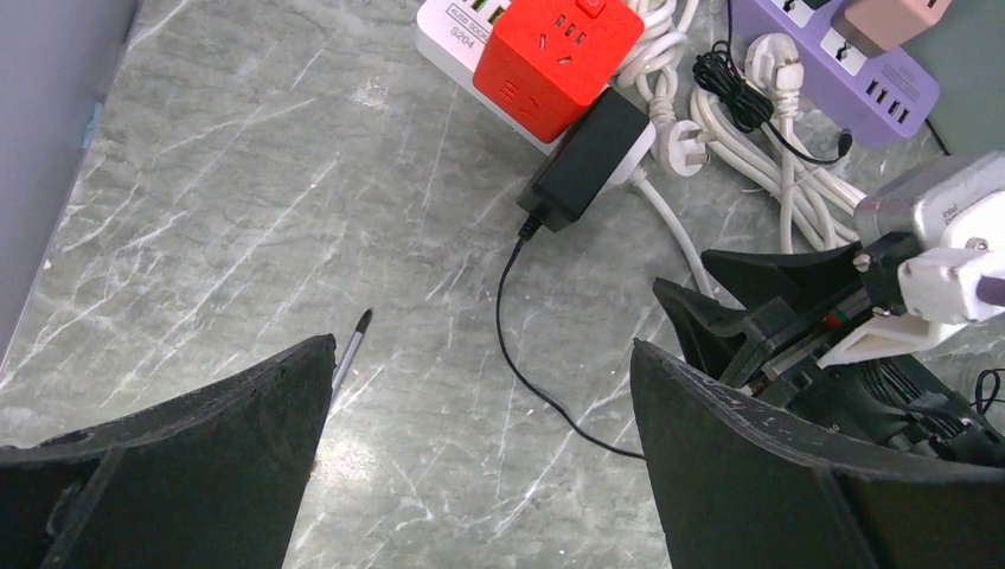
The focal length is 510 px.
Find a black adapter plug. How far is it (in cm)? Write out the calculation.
Location: (563, 189)
Edge pixels: (560, 145), (606, 180)
Apparent size = sqrt((606 - 560)^2 + (180 - 145)^2) = 58 px
True size ≈ 3.0 cm
Depth = focal length * true size / apparent size = 510 * 3.0 / 58 = 26.4 cm
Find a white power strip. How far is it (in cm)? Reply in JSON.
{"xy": [462, 29], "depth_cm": 29.6}
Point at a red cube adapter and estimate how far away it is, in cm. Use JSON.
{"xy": [559, 44], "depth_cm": 24.4}
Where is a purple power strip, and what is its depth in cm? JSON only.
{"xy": [874, 94], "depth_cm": 34.6}
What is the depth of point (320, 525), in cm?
31.7
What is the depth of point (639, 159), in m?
0.318
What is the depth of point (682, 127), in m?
0.318
